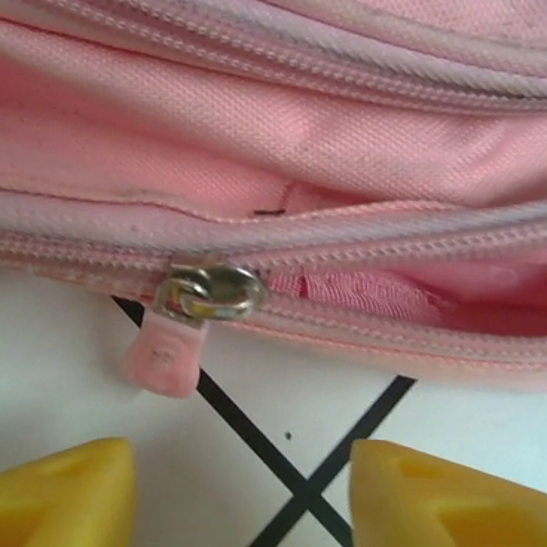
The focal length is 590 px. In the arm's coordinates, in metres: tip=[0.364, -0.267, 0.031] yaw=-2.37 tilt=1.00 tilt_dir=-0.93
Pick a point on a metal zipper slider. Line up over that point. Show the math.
Metal zipper slider: at (207, 292)
Spot straight below the gripper: (220, 485)
Offset right in the image ≈ -0.009 m
Offset up in the image ≈ 0.022 m
Image right, in the arm's axes = (cos(yaw), sin(yaw)) = (cos(-2.37), sin(-2.37)) = (-0.717, -0.697)
Image up, in the arm's axes = (-sin(yaw), cos(yaw)) = (0.697, -0.717)
Move = offset right · image right + offset up · image up = -0.009 · (-0.717, -0.697) + 0.022 · (0.697, -0.717) = (0.022, -0.010) m
Goal = tip + move = (0.364, -0.267) + (0.022, -0.010) = (0.386, -0.277) m
Length of the move = √(0.022² + (-0.010)²) = 0.024 m
Lined up to begin with (within 0.02 m)? 0.024 ≥ 0.02, so no
